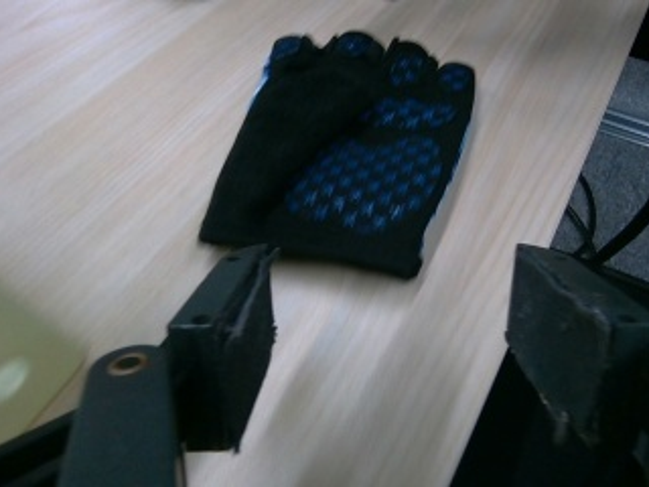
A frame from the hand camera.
Which of the two, the spot at pixel (471, 313) or the spot at pixel (323, 179), is further from the camera? Use a full sentence. Measured from the camera, the farther of the spot at pixel (471, 313) and the spot at pixel (323, 179) is the spot at pixel (323, 179).
Checking: how far is the black glove at (347, 153) from my camera right now in m? Use a full sentence. The black glove at (347, 153) is at a depth of 0.154 meters.
How far away does the spot at pixel (39, 23) sit from the point where this was shot in m? Use a full sentence. Along the camera's viewing axis, the spot at pixel (39, 23) is 0.229 meters out.
For this image, determine the depth of the spot at pixel (151, 279). (in m) Use a full sentence. From the look of it, the spot at pixel (151, 279) is 0.143 meters from the camera.
